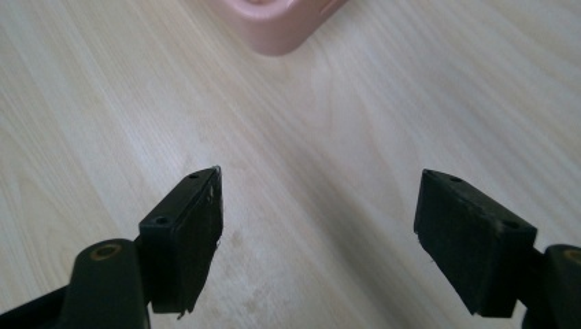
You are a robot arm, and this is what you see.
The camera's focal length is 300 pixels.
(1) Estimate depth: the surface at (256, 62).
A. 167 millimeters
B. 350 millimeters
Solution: A.
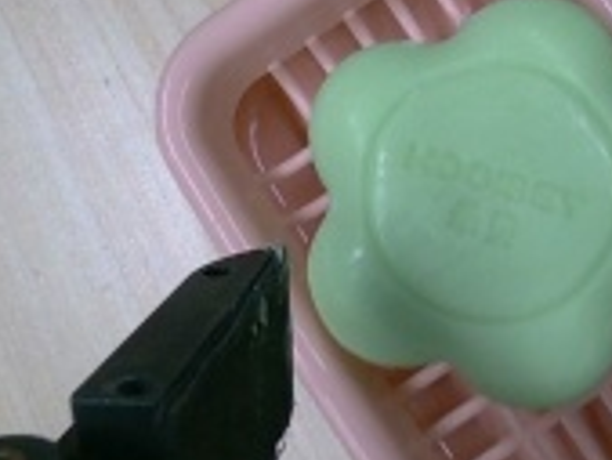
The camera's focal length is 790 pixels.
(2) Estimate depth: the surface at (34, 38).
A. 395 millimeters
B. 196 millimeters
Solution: B.
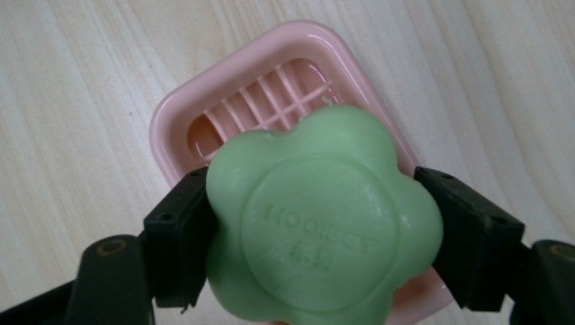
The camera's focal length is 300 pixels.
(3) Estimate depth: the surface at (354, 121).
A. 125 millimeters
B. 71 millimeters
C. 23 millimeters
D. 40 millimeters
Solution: B.
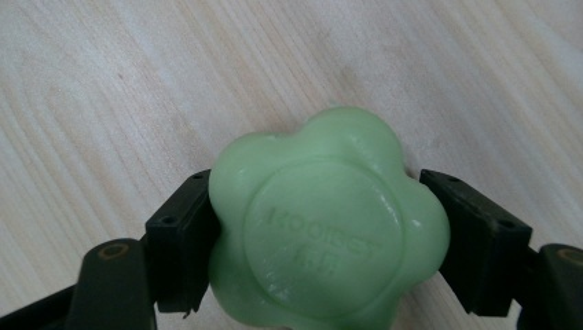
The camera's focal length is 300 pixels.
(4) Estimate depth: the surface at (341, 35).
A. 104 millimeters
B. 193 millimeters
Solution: A.
